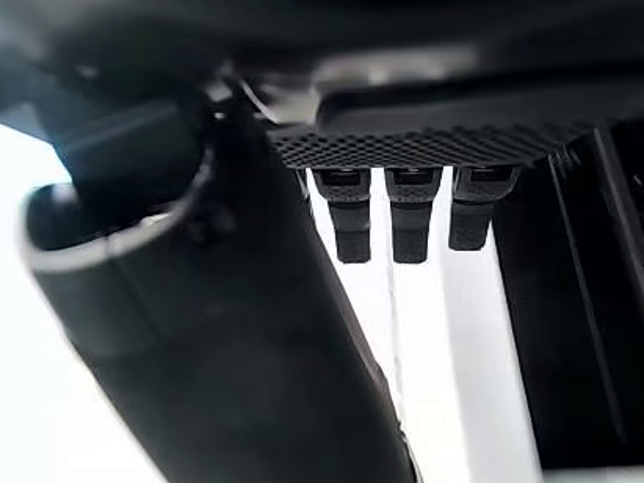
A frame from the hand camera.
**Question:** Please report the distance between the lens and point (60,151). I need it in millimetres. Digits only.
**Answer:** 57

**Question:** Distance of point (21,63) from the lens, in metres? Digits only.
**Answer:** 0.055

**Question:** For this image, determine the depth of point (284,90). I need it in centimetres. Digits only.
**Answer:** 5.9

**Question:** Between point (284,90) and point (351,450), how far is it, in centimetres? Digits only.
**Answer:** 5.0

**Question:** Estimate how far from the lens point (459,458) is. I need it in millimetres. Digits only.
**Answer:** 222

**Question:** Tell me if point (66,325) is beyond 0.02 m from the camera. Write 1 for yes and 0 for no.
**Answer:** 1

